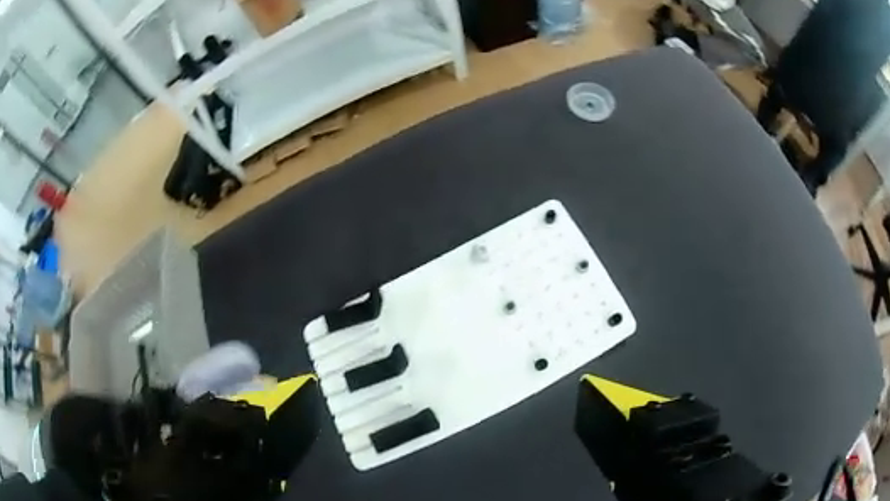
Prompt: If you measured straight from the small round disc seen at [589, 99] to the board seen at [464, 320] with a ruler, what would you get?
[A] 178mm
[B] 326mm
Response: B

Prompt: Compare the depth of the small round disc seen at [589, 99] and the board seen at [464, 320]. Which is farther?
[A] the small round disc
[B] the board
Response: A

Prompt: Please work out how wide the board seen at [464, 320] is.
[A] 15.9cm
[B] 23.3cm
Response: A

